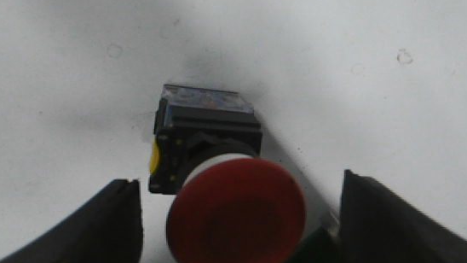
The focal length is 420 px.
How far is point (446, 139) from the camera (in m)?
0.219
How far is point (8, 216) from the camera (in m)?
0.174
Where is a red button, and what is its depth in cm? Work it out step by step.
Pixel: (235, 222)
Endpoints: (177, 261), (296, 182)
Span in the image = sqrt((296 - 177)^2 + (261 - 182)^2) = 143 px
Physical span: about 3.7 cm
Depth = focal length * physical span / span in the image = 420 * 3.7 / 143 = 10.9 cm
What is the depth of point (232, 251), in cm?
11.3
